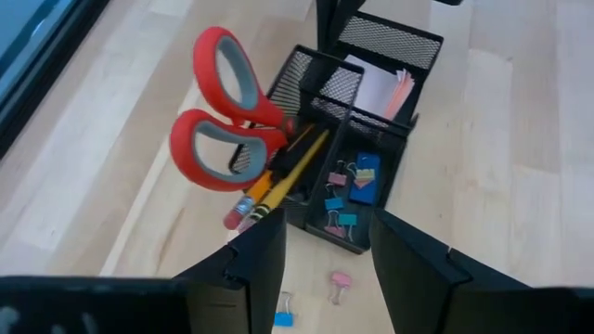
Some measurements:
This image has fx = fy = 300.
forward distance from the fingertips along the gripper's axis to the binder clip at (339, 277) ... 10.9 cm.
side shift to align with the blue eraser at (362, 195) ... Right by 4.6 cm.
Image vertical correction to aim the jaws at the binder clip at (339, 277) ... Down.
fingertips → the blue clip at (347, 218) ... 16.3 cm.
